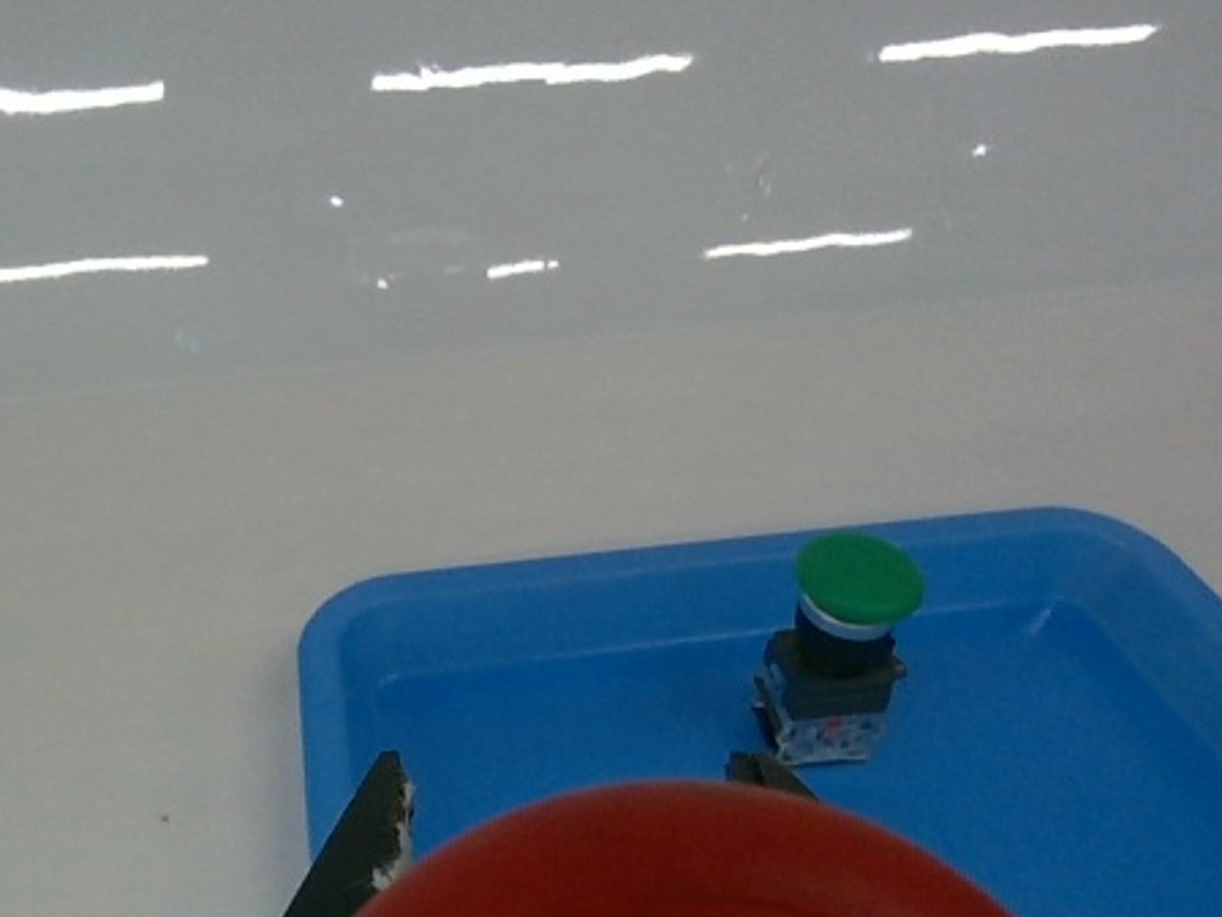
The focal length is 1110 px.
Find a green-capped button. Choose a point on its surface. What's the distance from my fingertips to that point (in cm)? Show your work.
Where the fingertips would meet: pixel (573, 804), depth ≈ 10.0 cm
Green-capped button: pixel (855, 575), depth ≈ 33.0 cm
Ahead = object depth - fingertip depth = 33.0 - 10.0 = 23.0 cm
Right of the fingertips ≈ 10.4 cm
Down from the fingertips ≈ -1.7 cm
Total distance = sqrt(ahead^2 + right^2 + down^2) = sqrt(23.0^2 + 10.4^2 + (-1.7)^2) = 25.3 cm
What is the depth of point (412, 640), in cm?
39.4
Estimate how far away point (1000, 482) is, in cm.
50.2
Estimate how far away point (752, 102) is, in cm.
59.3
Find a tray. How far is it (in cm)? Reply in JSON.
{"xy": [1103, 752], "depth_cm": 37.7}
